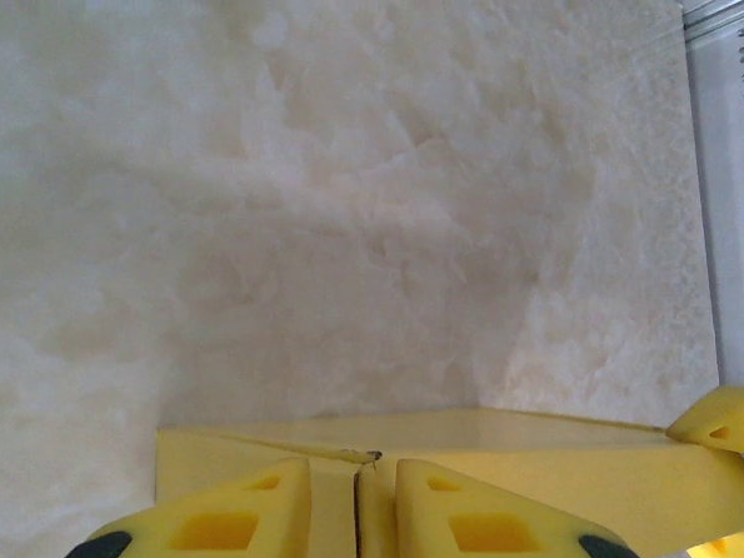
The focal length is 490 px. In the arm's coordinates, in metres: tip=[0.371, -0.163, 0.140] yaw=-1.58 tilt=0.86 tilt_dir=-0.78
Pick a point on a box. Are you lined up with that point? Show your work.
Box: pixel (557, 464)
Going straight down, the gripper lands at: (352, 484)
Gap right in the picture ≈ 0.065 m
Gap up in the picture ≈ -0.003 m
Picture right, in the arm's axes = (cos(yaw), sin(yaw)) = (cos(-1.58), sin(-1.58)) = (-0.009, -1.000)
Picture up, in the arm's axes = (-sin(yaw), cos(yaw)) = (1.000, -0.009)
Move = gap right × picture right + gap up × picture up = 0.065 × (-0.009, -1.000) + (-0.003) × (1.000, -0.009) = (-0.004, -0.065) m
Goal = tip + move = (0.371, -0.163) + (-0.004, -0.065) = (0.367, -0.228) m
Distance to move = √((-0.004)² + (-0.065)²) = 0.065 m
Lined up (within 0.02 m)? 0.065 ≥ 0.02, so no
